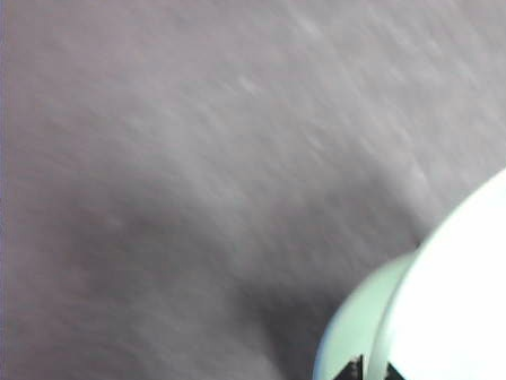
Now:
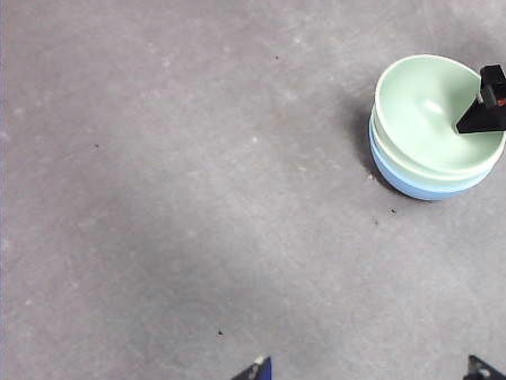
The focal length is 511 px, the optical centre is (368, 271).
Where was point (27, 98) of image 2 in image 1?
out of view
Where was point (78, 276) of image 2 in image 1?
out of view
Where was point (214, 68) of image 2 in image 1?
out of view
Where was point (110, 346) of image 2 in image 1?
out of view
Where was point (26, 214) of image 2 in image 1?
out of view
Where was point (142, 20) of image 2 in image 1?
out of view
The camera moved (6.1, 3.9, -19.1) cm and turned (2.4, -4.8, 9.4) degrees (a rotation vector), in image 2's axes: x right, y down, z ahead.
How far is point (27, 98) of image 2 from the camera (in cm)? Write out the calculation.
Match in image 1: out of view, so can't triangulate
Depth by eye ≈ 54.1 cm
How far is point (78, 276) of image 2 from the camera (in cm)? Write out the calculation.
Match in image 1: out of view, so can't triangulate
Depth by eye ≈ 47.0 cm
